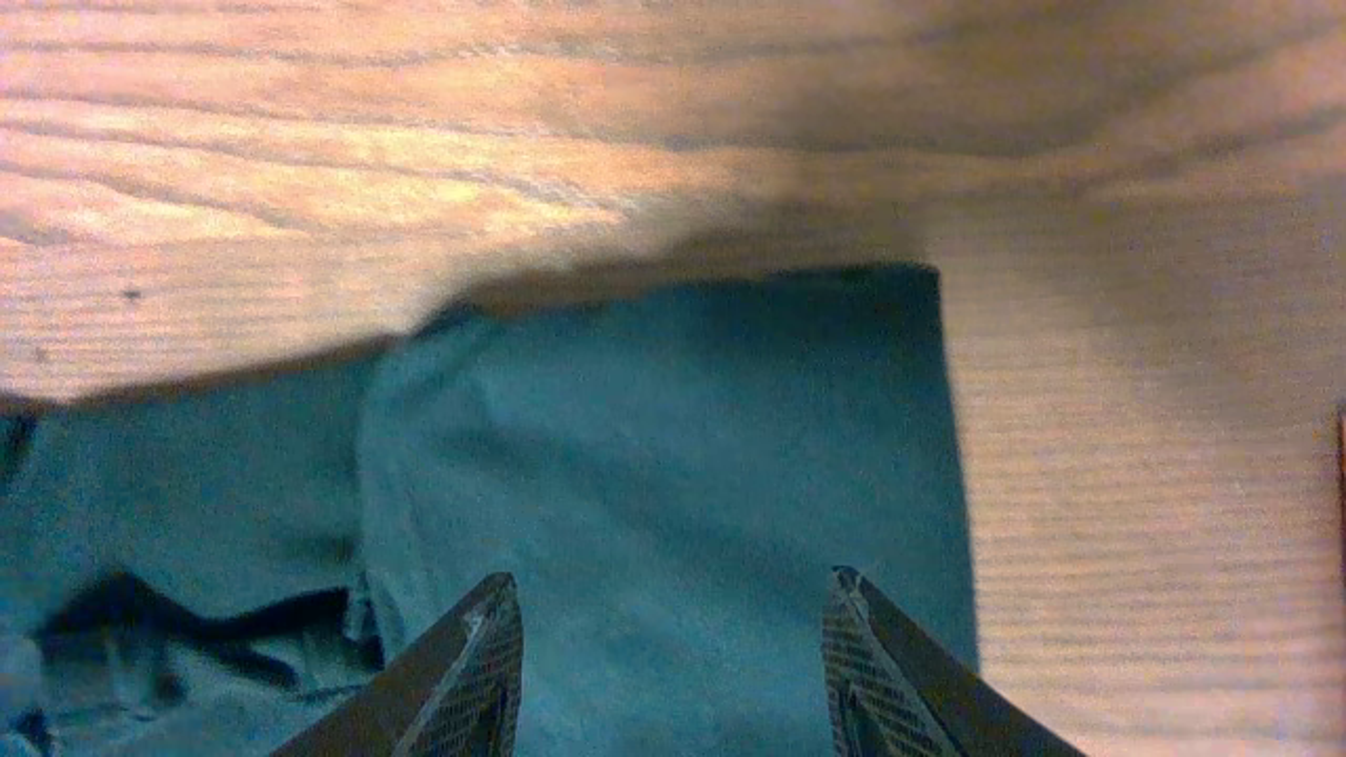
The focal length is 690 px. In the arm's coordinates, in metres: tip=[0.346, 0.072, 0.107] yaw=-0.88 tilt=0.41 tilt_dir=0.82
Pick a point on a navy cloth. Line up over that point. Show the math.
Navy cloth: pixel (661, 451)
Going straight down, the gripper lands at: (689, 482)
Gap right in the picture ≈ -0.009 m
Gap up in the picture ≈ 0.010 m
Picture right, in the arm's axes = (cos(yaw), sin(yaw)) = (cos(-0.88), sin(-0.88)) = (0.637, -0.771)
Picture up, in the arm's axes = (-sin(yaw), cos(yaw)) = (0.771, 0.637)
Move = gap right × picture right + gap up × picture up = -0.009 × (0.637, -0.771) + 0.010 × (0.771, 0.637) = (0.002, 0.013) m
New position = tip + move = (0.346, 0.072) + (0.002, 0.013) = (0.348, 0.085) m
Length of the move = √(0.002² + 0.013²) = 0.013 m
Lined up before the move (within 0.02 m)? 0.013 < 0.02, so yes
